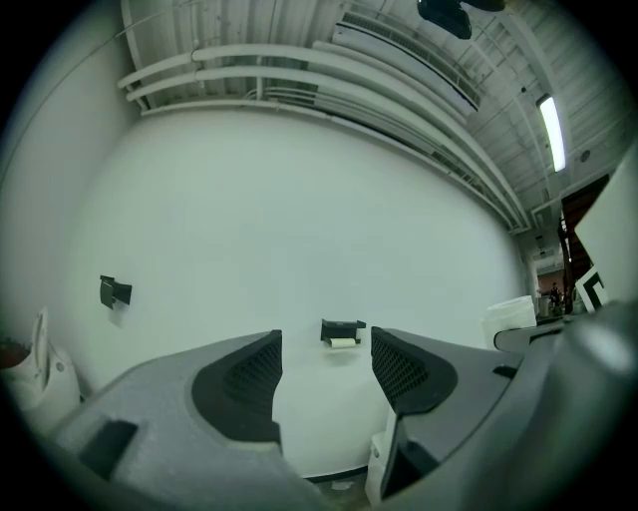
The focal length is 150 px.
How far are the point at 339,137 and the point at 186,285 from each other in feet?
4.60

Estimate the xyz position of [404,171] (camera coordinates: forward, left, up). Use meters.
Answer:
(1.116, -0.720, 0.732)

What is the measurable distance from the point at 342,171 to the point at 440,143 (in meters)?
1.14

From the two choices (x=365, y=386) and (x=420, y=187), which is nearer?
(x=365, y=386)

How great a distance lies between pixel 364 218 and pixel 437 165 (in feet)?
3.84

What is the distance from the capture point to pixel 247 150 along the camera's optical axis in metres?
0.79

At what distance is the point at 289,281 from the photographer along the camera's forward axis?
66.9cm

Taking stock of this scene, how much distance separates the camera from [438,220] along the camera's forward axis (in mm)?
1077

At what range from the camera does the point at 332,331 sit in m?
0.63

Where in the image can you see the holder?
[343, 328]

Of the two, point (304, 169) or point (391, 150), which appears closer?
point (304, 169)

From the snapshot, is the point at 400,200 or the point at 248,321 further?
the point at 400,200

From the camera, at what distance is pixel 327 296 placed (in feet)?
2.27

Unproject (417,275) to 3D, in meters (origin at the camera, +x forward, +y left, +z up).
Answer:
(0.868, -0.614, -0.134)

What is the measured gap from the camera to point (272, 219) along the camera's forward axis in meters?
0.73

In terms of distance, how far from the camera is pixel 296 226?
74.9 centimetres

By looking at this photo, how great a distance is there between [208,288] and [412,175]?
167.1 centimetres

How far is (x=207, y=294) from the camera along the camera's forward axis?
0.56 meters
